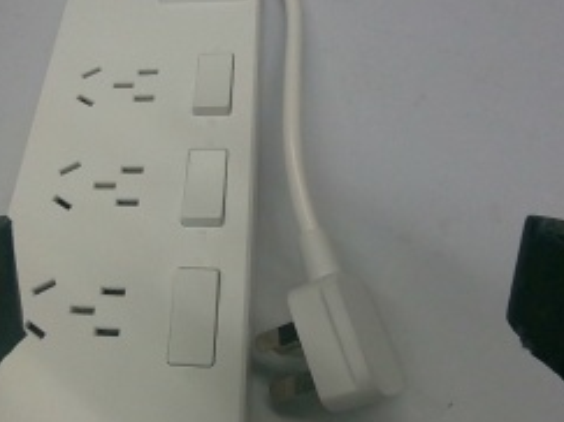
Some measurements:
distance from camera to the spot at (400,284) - 18.1 centimeters
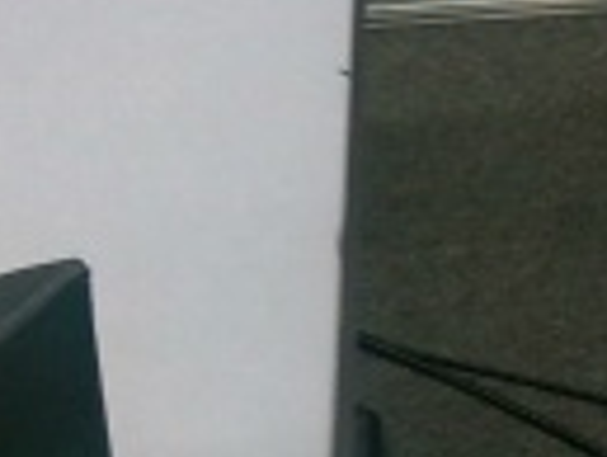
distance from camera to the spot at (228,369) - 18.4 centimeters
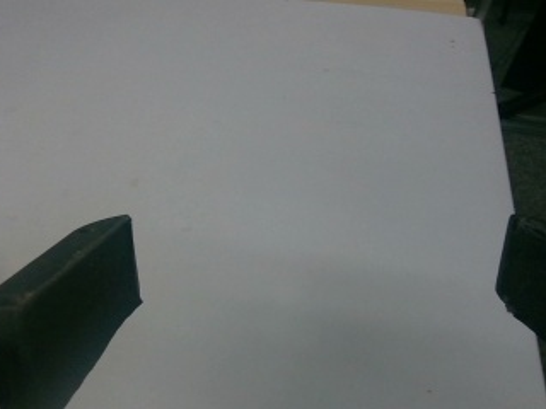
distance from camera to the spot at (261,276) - 21.3 centimeters
